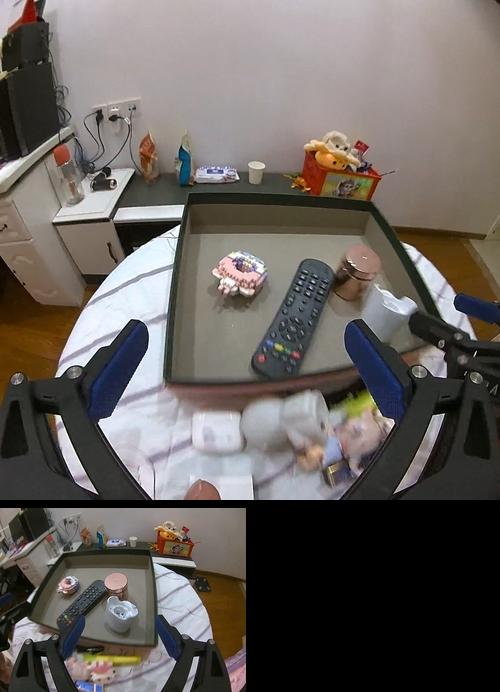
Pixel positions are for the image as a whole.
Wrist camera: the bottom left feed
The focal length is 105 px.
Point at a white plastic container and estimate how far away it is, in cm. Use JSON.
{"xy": [120, 616], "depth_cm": 16.5}
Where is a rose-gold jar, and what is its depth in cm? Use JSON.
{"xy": [116, 584], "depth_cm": 19.8}
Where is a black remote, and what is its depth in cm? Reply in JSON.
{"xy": [84, 603], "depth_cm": 22.2}
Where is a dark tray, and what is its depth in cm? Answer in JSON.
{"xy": [104, 552], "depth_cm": 28.6}
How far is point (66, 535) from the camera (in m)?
1.030
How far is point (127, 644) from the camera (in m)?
0.132
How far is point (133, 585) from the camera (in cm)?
26.2
